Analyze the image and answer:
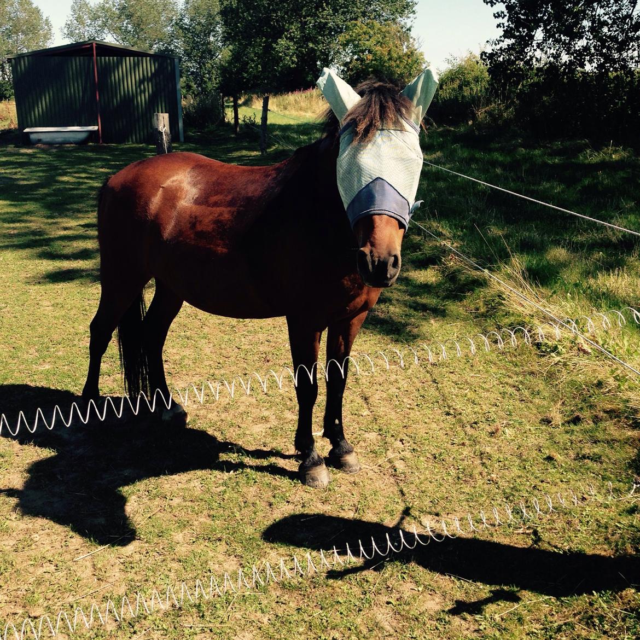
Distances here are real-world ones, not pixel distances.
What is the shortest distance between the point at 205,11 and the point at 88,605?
7742 centimetres

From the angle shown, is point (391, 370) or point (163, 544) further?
point (391, 370)

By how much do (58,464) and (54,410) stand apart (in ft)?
2.41

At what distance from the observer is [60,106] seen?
20188 millimetres

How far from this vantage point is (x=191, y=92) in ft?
118

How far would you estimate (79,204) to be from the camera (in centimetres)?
1145

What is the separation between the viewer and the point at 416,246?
8.18 m

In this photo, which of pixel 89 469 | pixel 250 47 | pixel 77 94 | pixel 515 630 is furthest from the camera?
pixel 250 47

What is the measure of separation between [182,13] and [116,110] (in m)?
62.4

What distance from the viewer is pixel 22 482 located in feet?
12.2

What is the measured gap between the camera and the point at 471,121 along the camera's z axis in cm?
1373

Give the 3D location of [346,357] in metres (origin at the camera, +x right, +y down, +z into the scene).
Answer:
(0.18, 0.25, 3.82)

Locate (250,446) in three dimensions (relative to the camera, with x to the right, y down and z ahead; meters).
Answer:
(-0.50, 0.91, 4.17)

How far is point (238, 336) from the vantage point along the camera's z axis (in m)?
6.11

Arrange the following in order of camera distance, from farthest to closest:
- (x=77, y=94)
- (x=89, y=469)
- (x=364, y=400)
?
(x=77, y=94)
(x=364, y=400)
(x=89, y=469)

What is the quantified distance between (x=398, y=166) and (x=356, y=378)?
2.79m

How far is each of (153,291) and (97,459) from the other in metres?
3.74

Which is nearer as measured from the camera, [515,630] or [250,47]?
[515,630]

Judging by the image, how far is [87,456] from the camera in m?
4.03

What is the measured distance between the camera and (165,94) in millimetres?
20500

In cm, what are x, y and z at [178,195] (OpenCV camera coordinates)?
(-98, -87, 399)

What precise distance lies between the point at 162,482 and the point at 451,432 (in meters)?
2.09
